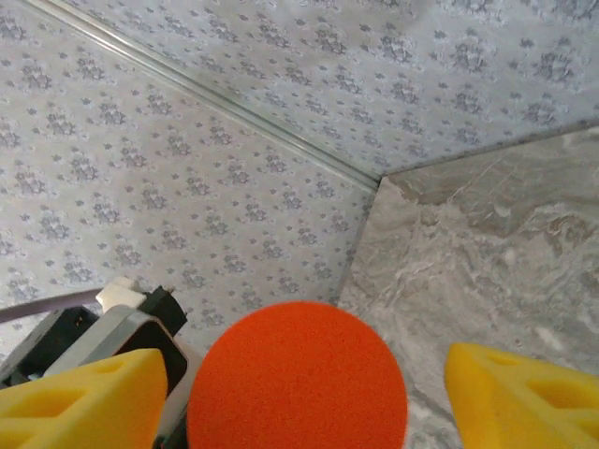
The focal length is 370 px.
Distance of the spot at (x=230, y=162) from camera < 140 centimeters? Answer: yes
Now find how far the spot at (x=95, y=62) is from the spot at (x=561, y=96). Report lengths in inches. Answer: 29.3 inches
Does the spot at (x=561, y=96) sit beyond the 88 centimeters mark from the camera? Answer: no
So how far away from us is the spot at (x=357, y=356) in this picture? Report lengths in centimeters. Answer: 9.0 centimeters
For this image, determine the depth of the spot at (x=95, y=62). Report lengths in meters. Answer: 0.672 meters
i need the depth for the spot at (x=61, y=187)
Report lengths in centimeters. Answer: 64.8 centimeters
